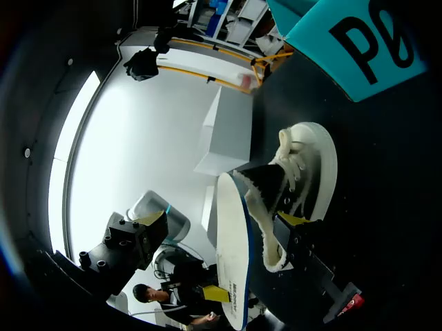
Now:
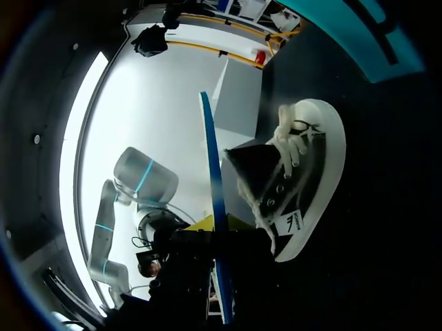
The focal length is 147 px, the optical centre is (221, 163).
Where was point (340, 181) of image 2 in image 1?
[335, 188]
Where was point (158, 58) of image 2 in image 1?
[149, 83]
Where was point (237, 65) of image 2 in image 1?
[230, 92]
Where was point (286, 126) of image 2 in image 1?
[286, 147]
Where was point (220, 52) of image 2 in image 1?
[208, 78]
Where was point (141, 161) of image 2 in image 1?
moved
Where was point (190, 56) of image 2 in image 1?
[179, 82]
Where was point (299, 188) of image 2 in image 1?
[302, 199]
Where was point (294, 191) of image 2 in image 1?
[298, 201]
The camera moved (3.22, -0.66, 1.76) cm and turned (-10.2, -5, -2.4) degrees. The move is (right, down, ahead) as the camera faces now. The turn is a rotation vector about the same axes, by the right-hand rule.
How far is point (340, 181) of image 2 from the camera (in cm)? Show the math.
Match in image 1: (335, 188)
Lens distortion: too large to triangulate
Depth: about 14.0 cm
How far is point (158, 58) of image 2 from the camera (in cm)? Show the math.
Match in image 1: (149, 83)
Lens distortion: too large to triangulate
Depth: about 147.5 cm
